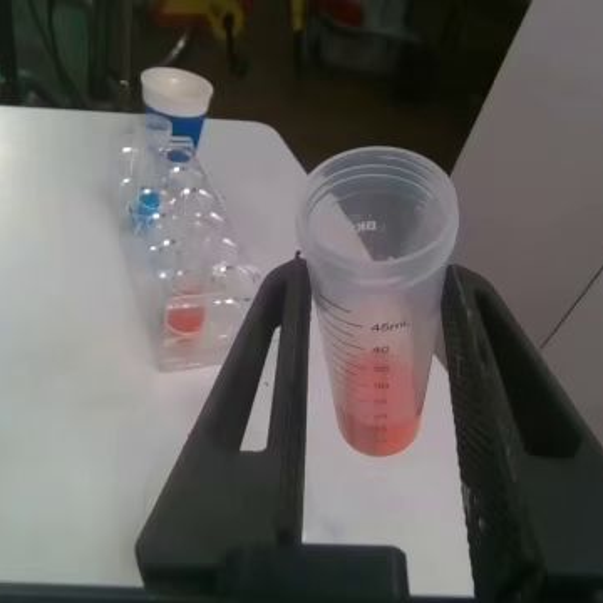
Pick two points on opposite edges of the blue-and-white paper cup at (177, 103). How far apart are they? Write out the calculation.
Actual size ≈ 7.1 cm
Opposite edges: (142, 94), (207, 112)
Size in pixels = √((207 - 142)² + (112 - 94)²) = 67 px
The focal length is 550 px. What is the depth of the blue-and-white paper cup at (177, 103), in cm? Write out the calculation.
Distance from the camera = focal length × actual size / size in pixels = 550 × 7.1 / 67 = 58.3 cm
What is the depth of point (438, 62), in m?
3.25
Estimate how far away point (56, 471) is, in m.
0.35
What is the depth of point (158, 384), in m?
0.42
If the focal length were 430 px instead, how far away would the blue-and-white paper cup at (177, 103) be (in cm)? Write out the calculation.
Distance from the camera = focal length × actual size / size in pixels = 430 × 7.1 / 67 = 45.6 cm
